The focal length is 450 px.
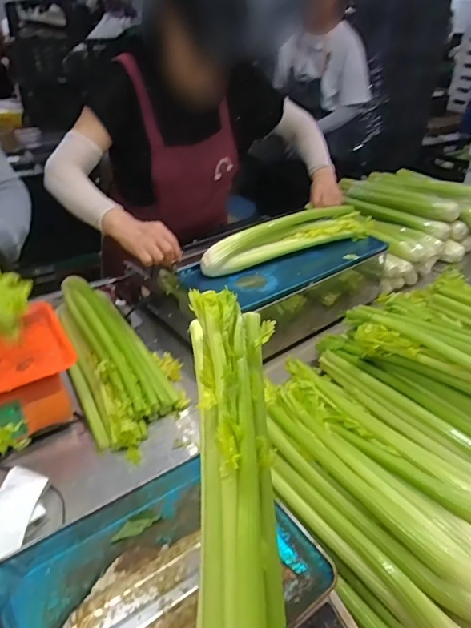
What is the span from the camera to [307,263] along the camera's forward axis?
39.07 inches

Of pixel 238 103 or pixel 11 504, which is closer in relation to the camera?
pixel 11 504

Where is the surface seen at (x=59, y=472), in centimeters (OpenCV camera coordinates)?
(-28.0, 25.2, 71.7)

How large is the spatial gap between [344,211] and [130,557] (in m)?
0.84

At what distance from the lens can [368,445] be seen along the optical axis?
70.4cm

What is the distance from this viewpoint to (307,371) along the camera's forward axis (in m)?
0.85

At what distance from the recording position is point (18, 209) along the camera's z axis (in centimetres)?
89.6

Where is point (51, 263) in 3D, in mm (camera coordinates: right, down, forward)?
(-688, -190, 1683)

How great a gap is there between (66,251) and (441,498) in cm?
149.0

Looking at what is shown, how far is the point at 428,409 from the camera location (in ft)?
2.40

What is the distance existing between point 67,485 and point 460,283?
0.88 m

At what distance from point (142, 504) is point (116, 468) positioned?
6.76 inches

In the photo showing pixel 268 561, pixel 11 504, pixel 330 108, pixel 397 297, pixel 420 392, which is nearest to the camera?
pixel 268 561

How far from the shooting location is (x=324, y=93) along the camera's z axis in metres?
2.09

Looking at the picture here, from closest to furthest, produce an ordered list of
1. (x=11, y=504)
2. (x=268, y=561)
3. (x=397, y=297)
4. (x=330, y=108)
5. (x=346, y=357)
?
(x=268, y=561), (x=11, y=504), (x=346, y=357), (x=397, y=297), (x=330, y=108)

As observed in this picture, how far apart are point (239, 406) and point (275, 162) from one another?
2166mm

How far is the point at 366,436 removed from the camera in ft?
2.37

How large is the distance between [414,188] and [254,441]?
4.389ft

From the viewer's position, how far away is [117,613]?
18.56 inches

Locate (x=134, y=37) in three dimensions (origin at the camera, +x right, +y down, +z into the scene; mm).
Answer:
(-543, -1482, 2410)

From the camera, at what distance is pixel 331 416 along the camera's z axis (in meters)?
0.77

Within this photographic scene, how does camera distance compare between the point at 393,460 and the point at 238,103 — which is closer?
the point at 393,460

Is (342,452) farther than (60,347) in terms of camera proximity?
No
